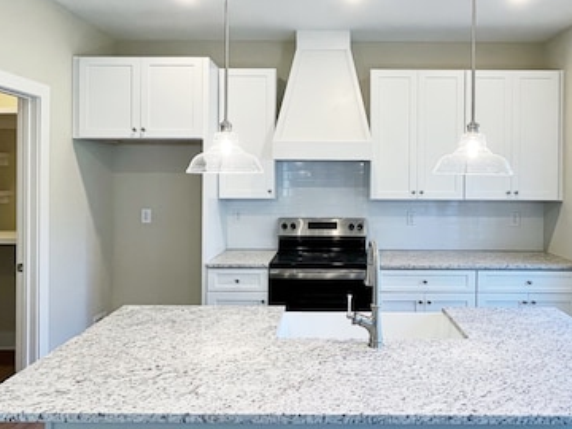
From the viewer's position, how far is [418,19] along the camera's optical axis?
10.1 feet

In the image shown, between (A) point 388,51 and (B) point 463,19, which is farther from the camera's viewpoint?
(A) point 388,51

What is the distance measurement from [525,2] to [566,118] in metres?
1.02

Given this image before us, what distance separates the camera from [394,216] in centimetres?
374

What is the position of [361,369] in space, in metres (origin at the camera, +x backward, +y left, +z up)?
(-1.45, -0.24, -0.47)

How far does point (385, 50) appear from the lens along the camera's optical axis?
3624 millimetres

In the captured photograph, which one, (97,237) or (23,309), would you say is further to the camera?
(97,237)

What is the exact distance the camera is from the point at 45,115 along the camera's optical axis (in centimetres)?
300

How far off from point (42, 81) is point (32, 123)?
10.5 inches

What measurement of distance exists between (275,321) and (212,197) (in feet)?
5.58

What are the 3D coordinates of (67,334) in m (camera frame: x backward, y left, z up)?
(-3.33, 1.44, -0.78)

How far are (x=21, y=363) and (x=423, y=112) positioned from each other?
3.11 meters

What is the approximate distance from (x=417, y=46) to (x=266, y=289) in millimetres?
2246

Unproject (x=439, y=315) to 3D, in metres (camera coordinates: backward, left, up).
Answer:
(-2.00, -0.67, -0.43)

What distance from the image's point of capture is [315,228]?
3.77 metres

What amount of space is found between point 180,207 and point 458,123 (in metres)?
2.30

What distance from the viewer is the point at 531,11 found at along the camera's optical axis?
2.85m

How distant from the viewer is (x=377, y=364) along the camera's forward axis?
4.84 ft

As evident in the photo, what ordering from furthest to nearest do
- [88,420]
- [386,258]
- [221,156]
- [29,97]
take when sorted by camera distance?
[386,258], [29,97], [221,156], [88,420]

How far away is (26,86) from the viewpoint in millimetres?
2789

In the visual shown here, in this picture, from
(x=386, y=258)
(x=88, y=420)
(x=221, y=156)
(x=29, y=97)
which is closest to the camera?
(x=88, y=420)

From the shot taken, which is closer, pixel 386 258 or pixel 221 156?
pixel 221 156

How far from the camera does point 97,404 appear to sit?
129cm
